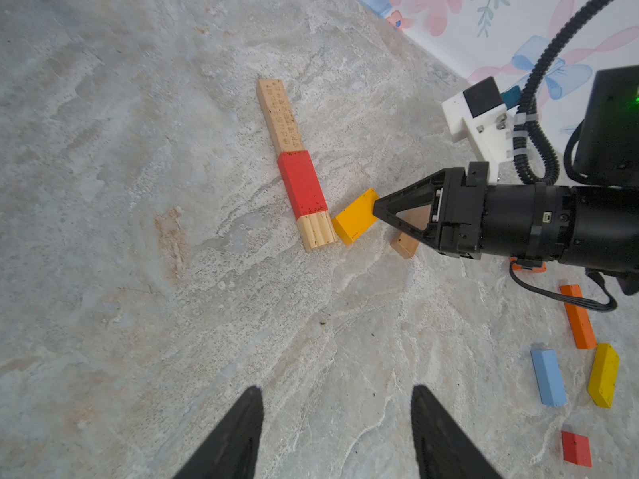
Measured from the camera, the spot at pixel (480, 325) sits behind the spot at pixel (158, 84) by 6.6 cm.
The z-distance from the camera to the spot at pixel (564, 82) is 44.8 cm.
Looking through the camera, the spot at pixel (402, 397) is about 24.6 cm away.
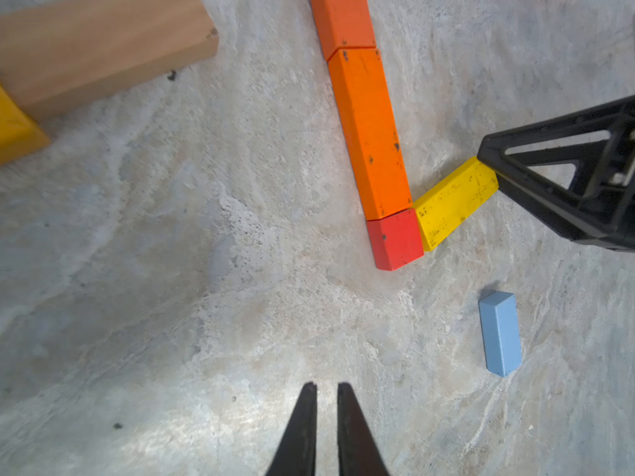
Measured from the camera, the spot at pixel (492, 141) sits behind the spot at pixel (41, 139) by 7.2 cm.
The z-distance from the camera to the spot at pixel (348, 323) is 16.3 cm.
Looking through the camera, the spot at pixel (60, 237) is about 10.6 cm away.
